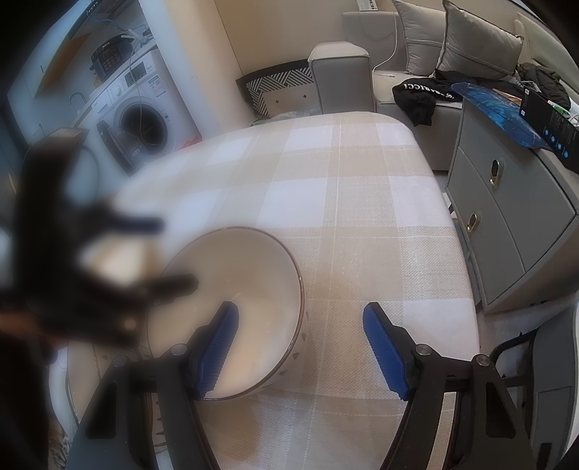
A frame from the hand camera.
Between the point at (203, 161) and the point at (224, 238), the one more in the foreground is the point at (224, 238).
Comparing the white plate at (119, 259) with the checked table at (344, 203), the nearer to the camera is the checked table.
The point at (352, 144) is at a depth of 29 cm.
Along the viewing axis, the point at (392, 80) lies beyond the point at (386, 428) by 56 cm.
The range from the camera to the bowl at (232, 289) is 18 cm.
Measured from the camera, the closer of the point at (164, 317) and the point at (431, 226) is the point at (164, 317).
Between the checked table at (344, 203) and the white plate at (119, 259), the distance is 33 cm.
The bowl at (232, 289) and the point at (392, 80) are 100 cm apart.
